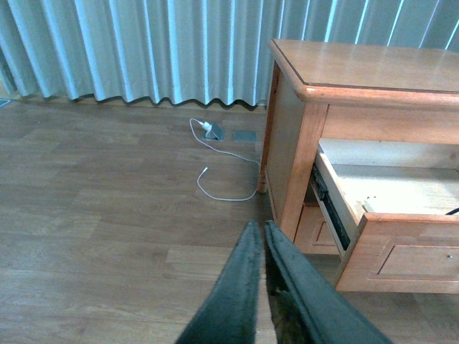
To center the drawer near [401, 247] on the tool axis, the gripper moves 8.0 inches to the right and 7.3 inches down.
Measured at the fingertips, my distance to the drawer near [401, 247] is 12.9 inches.
